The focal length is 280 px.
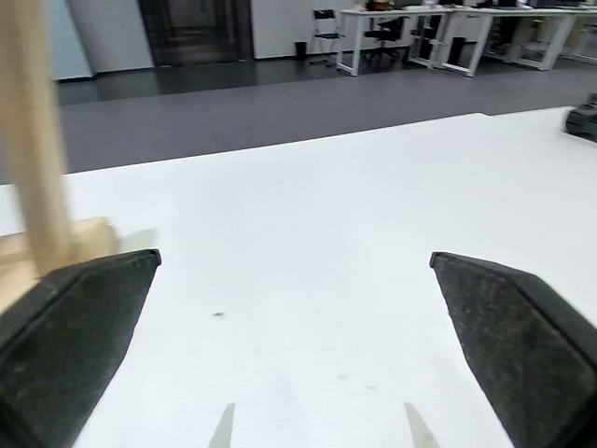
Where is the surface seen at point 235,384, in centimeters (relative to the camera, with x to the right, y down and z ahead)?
(-3.5, 8.2, 16.1)

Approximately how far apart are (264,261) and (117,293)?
0.16 m

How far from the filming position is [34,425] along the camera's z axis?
5.0 centimetres

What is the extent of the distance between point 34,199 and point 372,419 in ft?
0.76

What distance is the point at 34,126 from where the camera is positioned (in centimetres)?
15.4

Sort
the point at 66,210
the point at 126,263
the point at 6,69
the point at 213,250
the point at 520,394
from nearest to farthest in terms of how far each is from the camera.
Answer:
the point at 520,394 → the point at 126,263 → the point at 6,69 → the point at 66,210 → the point at 213,250

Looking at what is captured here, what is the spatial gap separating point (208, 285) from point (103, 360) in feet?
0.48

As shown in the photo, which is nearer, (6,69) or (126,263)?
(126,263)

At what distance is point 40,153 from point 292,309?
178 mm

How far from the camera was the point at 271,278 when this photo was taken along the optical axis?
0.22 metres

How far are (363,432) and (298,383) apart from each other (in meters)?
0.04

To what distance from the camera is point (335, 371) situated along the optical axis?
16.5cm

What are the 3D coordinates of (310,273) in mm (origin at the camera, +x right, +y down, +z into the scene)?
(11, 26, 224)

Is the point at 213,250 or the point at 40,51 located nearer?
the point at 40,51

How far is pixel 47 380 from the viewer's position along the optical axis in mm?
54

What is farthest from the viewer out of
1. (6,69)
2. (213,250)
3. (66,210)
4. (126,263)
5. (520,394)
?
(213,250)

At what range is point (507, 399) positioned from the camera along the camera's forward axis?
64 millimetres

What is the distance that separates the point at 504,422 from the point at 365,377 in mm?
104

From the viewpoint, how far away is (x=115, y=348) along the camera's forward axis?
0.254 feet

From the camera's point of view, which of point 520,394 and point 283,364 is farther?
point 283,364

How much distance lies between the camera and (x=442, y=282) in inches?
3.66

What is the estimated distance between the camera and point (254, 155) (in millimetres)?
383

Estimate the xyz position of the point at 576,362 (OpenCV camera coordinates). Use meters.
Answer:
(0.050, 0.022, 0.049)
